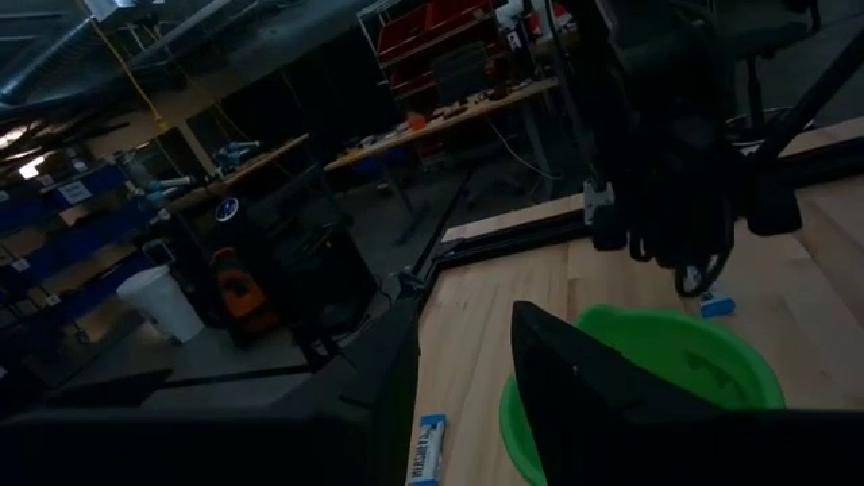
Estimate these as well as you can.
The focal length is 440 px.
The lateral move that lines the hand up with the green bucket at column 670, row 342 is 6.5 inches right.
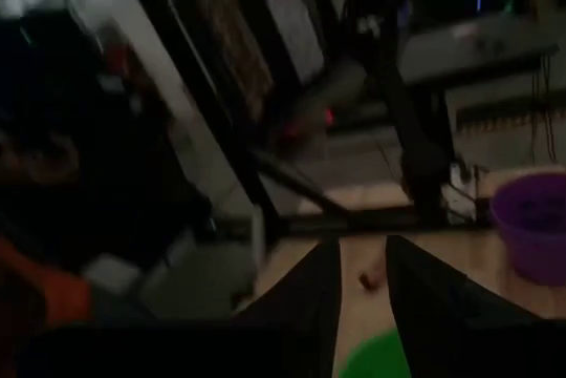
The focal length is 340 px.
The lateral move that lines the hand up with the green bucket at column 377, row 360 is 1.5 inches right.
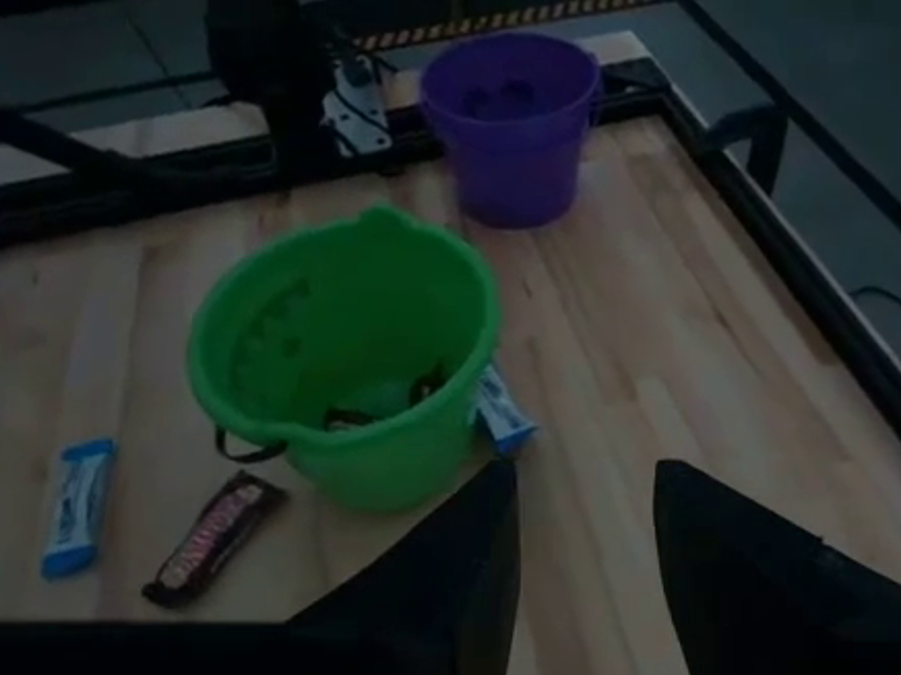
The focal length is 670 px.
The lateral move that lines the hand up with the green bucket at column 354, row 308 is 5.0 inches left.
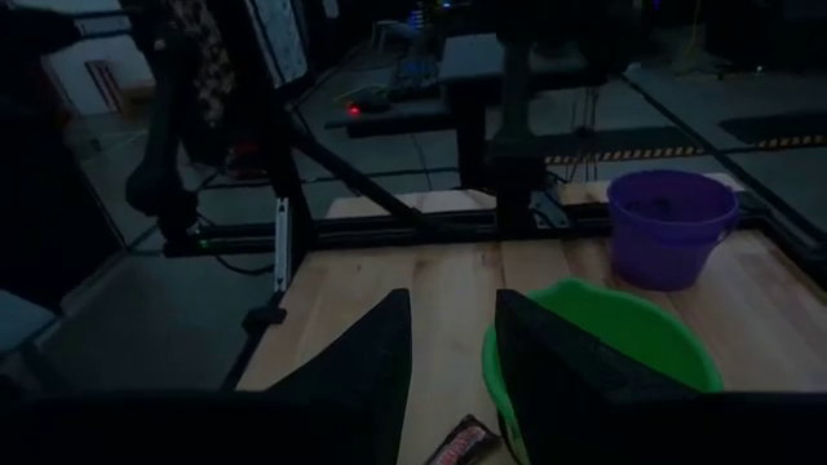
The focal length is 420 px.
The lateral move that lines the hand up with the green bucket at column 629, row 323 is 7.5 inches right.
